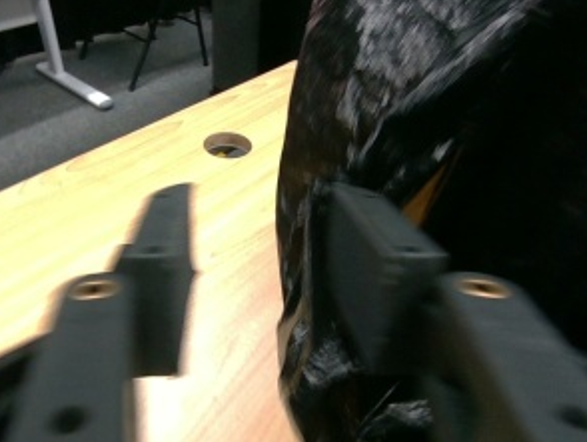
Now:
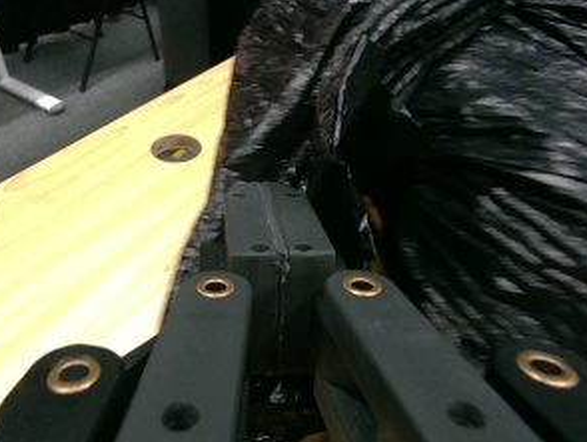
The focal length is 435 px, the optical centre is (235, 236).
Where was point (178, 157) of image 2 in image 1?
[227, 154]
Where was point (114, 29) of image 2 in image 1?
[167, 32]
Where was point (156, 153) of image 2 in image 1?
[208, 148]
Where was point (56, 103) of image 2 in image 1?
[106, 99]
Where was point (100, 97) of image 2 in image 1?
[148, 96]
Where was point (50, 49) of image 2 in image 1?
[105, 48]
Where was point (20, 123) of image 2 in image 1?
[71, 115]
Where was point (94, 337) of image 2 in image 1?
hidden
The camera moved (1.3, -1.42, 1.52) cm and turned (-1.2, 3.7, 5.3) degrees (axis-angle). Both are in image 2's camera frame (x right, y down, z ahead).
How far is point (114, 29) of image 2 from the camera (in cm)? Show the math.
Same point in image 1: (167, 32)
Lens distortion: small
Corrected for the turn = (167, 32) rotated by (1.2, -3.7, -5.3) degrees = (118, 27)
Shift in x = 118 - 114 = 4 px, too small to triangulate
Depth by eye: about 228.7 cm
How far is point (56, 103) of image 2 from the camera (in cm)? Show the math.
Same point in image 1: (106, 99)
Lens distortion: small
Corrected for the turn = (106, 99) rotated by (1.2, -3.7, -5.3) degrees = (61, 100)
Shift in x = 61 - 56 = 5 px, too small to triangulate
Depth by eye: about 165.1 cm
